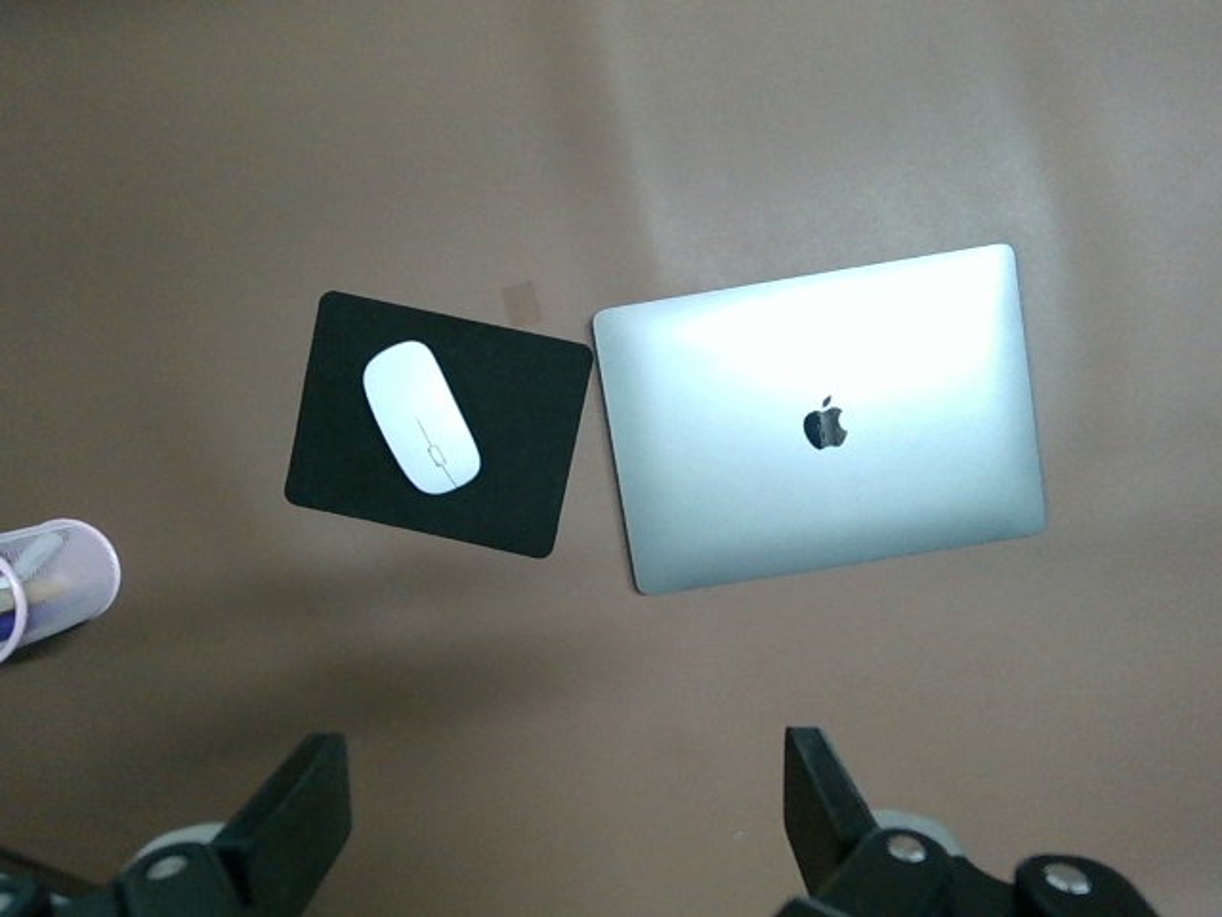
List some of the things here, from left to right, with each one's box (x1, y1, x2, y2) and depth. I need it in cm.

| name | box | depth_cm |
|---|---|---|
| white pen cup | [0, 520, 120, 663] | 51.2 |
| black mouse pad | [284, 292, 592, 558] | 54.1 |
| white computer mouse | [363, 340, 481, 495] | 52.1 |
| silver laptop | [594, 245, 1044, 594] | 53.1 |

